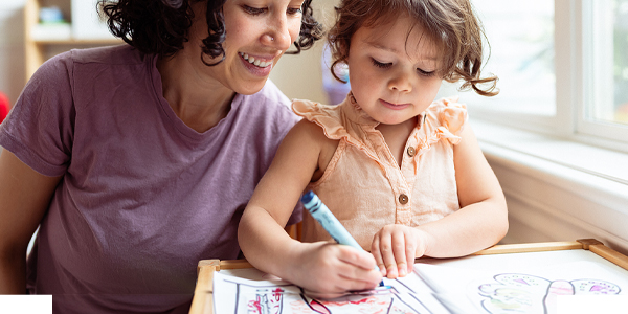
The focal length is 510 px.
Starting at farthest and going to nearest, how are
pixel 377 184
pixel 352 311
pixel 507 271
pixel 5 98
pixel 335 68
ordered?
1. pixel 5 98
2. pixel 335 68
3. pixel 377 184
4. pixel 507 271
5. pixel 352 311

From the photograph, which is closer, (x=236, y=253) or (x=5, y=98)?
(x=236, y=253)

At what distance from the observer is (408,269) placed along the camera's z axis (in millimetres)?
664

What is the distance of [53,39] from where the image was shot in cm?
224

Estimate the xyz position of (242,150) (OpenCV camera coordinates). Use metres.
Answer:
(-0.14, -0.01, 0.97)

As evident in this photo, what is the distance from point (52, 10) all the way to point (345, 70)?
5.88ft

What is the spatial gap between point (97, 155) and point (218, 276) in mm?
395

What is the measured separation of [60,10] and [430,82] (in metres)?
2.07

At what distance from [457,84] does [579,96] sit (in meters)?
0.51

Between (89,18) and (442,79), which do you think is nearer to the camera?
(442,79)

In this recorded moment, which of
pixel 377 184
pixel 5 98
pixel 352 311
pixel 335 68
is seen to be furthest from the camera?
pixel 5 98

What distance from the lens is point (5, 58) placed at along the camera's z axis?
2.29 metres

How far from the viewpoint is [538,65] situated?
159cm

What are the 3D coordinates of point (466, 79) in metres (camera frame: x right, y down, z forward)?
(0.27, -0.14, 0.90)

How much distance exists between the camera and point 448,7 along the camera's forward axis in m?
0.82

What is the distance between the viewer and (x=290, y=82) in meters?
2.22

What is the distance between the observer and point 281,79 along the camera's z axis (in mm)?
2221

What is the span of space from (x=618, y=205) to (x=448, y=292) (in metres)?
0.33

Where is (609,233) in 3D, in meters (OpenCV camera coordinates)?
(0.45, 0.12, 0.77)

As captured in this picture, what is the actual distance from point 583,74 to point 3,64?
7.62 ft

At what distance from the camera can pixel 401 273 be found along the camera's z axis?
648mm

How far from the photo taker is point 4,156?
0.89 metres
